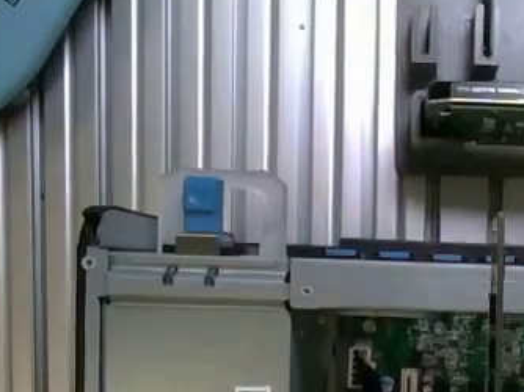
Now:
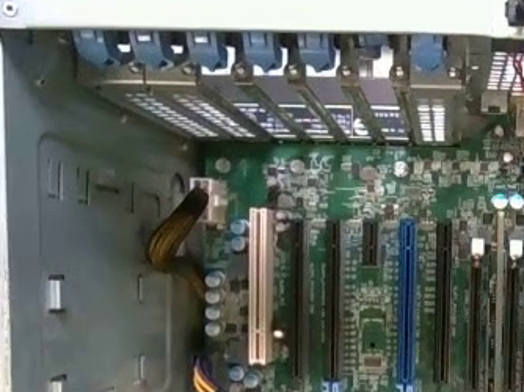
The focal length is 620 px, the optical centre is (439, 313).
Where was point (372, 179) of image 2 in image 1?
[510, 341]
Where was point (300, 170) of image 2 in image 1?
[442, 331]
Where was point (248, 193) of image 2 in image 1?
[393, 351]
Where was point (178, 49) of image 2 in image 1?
hidden
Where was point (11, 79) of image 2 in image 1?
[293, 342]
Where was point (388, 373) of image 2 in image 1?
out of view
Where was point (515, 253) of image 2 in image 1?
out of view
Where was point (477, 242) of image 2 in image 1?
out of view
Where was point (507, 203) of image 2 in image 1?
out of view
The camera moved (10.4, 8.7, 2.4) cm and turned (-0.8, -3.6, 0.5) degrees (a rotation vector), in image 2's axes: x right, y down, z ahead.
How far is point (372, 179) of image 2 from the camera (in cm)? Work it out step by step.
Same point in image 1: (510, 341)
Lens distortion: small
Corrected for the turn = (510, 341) rotated by (0.8, 3.6, -0.5) degrees = (550, 332)
Parallax in x = 550 - 372 = 178 px
Pixels from centre = 550 - 439 = 111 px
Depth = (focal length * move right - pixels from centre * move ahead) / parallax = (620 * 10.4 - 111 * 2.4) / 178 = (6448 - 266.4) / 178 = 6181.6 / 178 = 34.7 cm
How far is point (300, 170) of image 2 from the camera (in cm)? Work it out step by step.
Same point in image 1: (442, 331)
Lens distortion: small
Corrected for the turn = (442, 331) rotated by (0.8, 3.6, -0.5) degrees = (481, 322)
Parallax in x = 481 - 300 = 181 px
Pixels from centre = 481 - 439 = 42 px
Depth = (focal length * move right - pixels from centre * move ahead) / parallax = (620 * 10.4 - 42 * 2.4) / 181 = (6448 - 100.8) / 181 = 6347.2 / 181 = 35.1 cm
